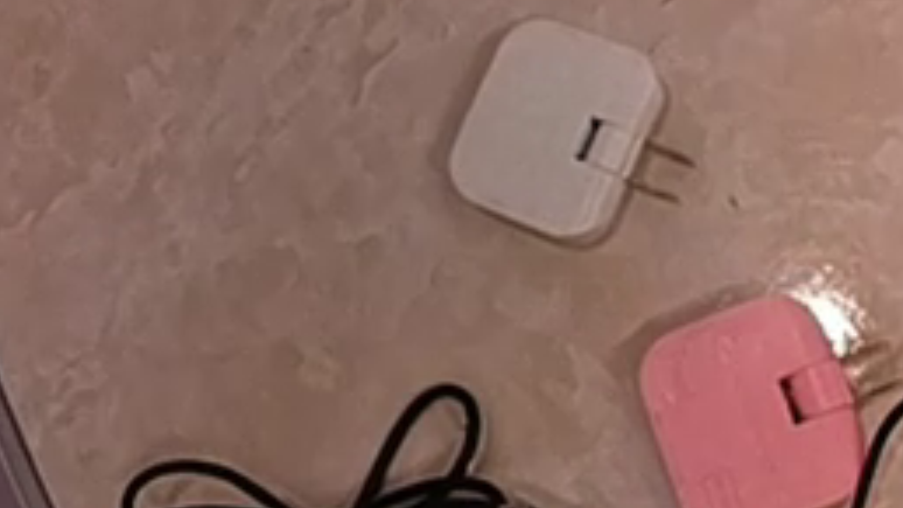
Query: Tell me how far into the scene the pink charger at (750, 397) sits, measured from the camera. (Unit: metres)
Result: 0.352 metres.
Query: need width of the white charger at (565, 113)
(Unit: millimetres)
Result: 59 millimetres.
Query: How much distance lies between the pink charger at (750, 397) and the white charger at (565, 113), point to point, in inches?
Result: 4.2 inches.
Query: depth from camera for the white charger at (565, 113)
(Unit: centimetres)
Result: 39.4 centimetres.
